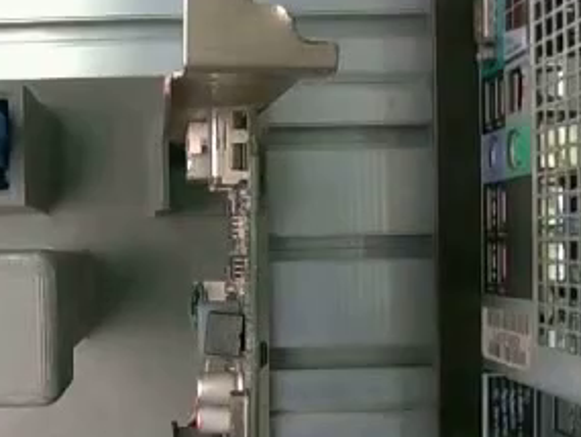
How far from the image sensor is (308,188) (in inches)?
11.58

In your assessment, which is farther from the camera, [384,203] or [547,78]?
[384,203]

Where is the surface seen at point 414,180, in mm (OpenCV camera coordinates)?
(43, -13, 298)

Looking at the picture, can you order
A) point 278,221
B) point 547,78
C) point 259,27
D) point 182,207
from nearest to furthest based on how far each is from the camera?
1. point 259,27
2. point 547,78
3. point 182,207
4. point 278,221

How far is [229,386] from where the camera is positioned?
0.153 meters

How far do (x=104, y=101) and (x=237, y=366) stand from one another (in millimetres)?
156

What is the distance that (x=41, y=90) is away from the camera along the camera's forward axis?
280mm

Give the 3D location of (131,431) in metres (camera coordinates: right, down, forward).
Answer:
(-0.056, 0.076, 0.277)

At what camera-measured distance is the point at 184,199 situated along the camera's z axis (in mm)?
267

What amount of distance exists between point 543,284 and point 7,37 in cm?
19.7

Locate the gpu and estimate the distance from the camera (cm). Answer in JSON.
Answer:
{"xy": [231, 329], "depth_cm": 15.2}

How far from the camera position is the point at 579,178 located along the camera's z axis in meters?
0.221

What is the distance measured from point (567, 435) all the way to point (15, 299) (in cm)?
19.4

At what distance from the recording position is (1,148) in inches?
9.12

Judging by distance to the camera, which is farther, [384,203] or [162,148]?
[384,203]

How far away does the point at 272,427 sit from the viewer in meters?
0.290

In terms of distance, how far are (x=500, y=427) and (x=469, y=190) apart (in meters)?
0.081

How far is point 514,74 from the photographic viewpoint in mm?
259
